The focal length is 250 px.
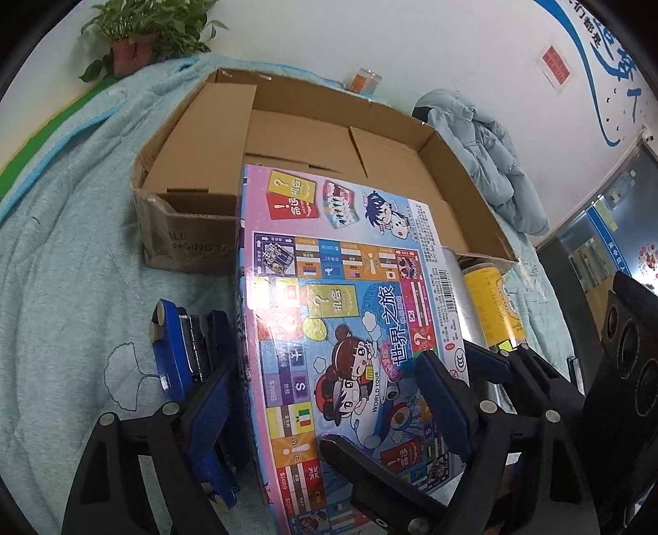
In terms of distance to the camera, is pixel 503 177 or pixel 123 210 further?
pixel 503 177

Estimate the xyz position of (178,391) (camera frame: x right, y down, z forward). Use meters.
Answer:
(-0.084, 0.059, 0.115)

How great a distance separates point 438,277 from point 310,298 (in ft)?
0.289

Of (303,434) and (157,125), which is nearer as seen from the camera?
(303,434)

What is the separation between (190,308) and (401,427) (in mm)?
174

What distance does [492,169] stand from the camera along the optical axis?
49.5 centimetres

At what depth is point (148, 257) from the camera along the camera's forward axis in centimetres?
17.6

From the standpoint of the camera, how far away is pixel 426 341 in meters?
0.129

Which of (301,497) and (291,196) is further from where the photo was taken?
(291,196)

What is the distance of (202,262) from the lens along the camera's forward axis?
0.601 ft

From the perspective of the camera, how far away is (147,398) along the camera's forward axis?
13.5 centimetres

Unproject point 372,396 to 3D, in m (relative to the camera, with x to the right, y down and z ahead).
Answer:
(0.020, 0.051, 0.107)

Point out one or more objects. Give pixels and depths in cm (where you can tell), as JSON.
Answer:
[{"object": "open brown cardboard carton", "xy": [198, 136], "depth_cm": 18.7}, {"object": "flat blue case", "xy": [177, 342], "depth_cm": 12.4}, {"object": "colourful printed cardboard board-game box", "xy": [350, 329], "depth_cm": 11.2}, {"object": "pale teal blanket", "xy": [62, 288]}]

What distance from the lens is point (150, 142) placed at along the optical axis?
0.149m

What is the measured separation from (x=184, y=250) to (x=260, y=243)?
9.8 cm

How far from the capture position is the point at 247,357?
0.091 m

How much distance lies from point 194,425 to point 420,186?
1.506 feet

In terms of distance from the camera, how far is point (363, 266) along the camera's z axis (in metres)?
0.127
